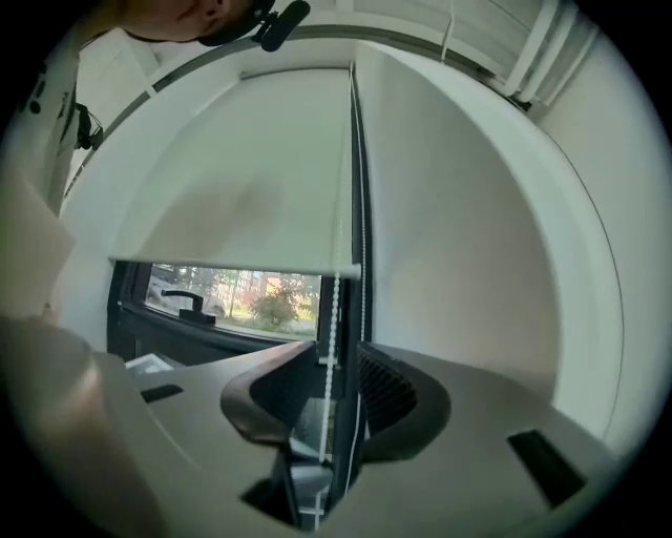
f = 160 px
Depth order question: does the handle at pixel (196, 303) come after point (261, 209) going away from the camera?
Yes

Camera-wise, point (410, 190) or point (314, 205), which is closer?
Point (410, 190)

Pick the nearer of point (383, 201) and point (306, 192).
Point (383, 201)

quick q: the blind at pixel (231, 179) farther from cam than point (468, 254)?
Yes

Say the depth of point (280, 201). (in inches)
10.4 inches

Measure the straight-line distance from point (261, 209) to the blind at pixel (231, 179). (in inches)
4.9 inches

